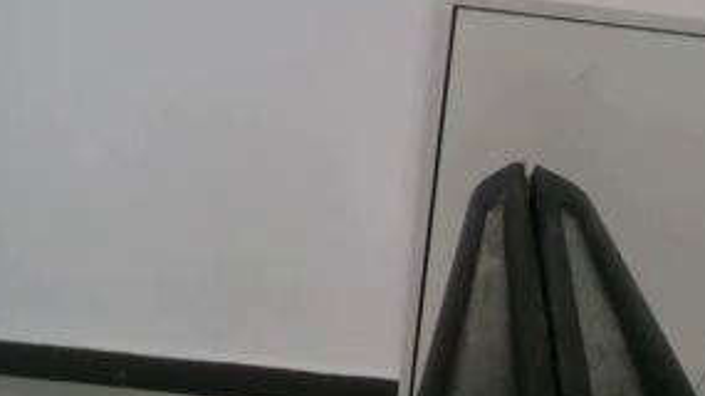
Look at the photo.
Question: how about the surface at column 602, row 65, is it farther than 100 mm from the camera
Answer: yes

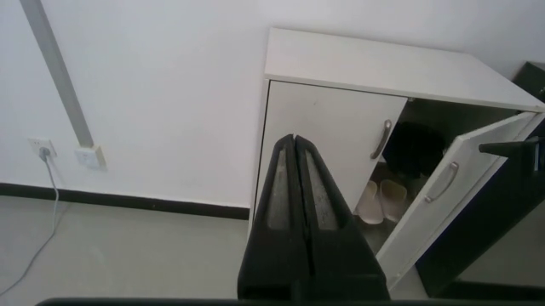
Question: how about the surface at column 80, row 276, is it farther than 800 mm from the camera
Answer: no

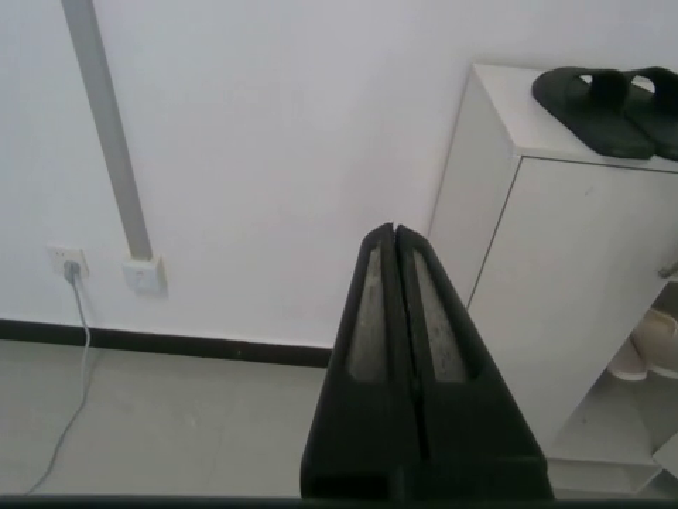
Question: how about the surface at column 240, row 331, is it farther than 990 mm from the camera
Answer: no

